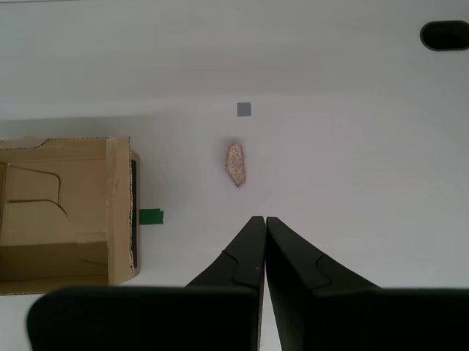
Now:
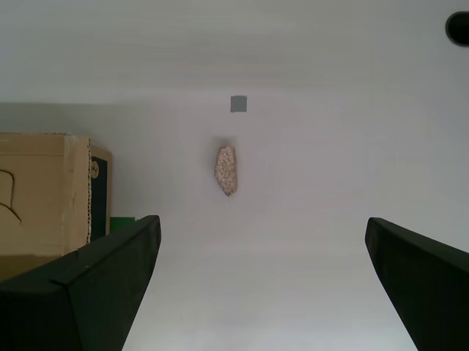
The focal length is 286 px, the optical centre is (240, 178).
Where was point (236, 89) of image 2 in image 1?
[242, 96]
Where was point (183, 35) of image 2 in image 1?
[195, 55]
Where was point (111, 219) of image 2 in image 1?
[140, 211]
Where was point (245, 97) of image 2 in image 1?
[249, 103]
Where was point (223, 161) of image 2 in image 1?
[232, 156]
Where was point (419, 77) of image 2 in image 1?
[400, 78]
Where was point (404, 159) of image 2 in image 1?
[390, 149]
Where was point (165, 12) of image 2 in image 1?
[179, 37]
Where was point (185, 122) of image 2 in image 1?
[200, 127]
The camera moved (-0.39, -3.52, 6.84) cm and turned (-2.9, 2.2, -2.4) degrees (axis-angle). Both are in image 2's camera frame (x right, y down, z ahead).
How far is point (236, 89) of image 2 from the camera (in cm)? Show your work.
Same point in image 1: (242, 96)
Lens distortion: small
Without the rotation = (242, 96) rotated by (2.9, -2.2, 2.4) degrees = (235, 80)
Disparity in y = 80 - 89 = -9 px, too small to triangulate
Depth by eye ≈ 43.6 cm
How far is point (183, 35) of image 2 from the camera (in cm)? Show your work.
Same point in image 1: (195, 55)
Lens distortion: small
Without the rotation = (195, 55) rotated by (2.9, -2.2, 2.4) degrees = (188, 34)
Disparity in x = 188 - 183 = 5 px, too small to triangulate
Depth by eye ≈ 44.3 cm
